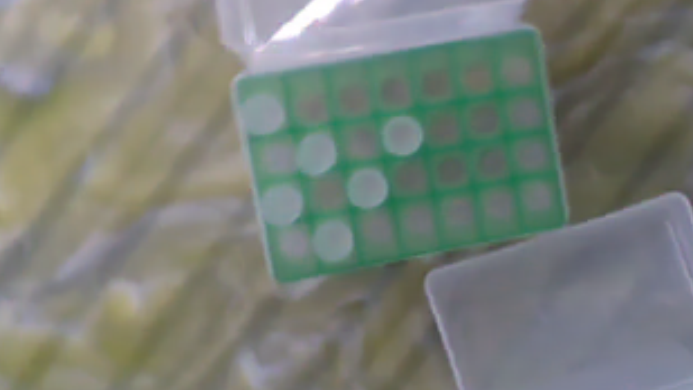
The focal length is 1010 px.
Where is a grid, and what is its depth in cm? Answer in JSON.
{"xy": [402, 151], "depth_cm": 39.7}
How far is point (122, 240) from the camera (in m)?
0.530
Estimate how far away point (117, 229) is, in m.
0.529
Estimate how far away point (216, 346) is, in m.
0.541
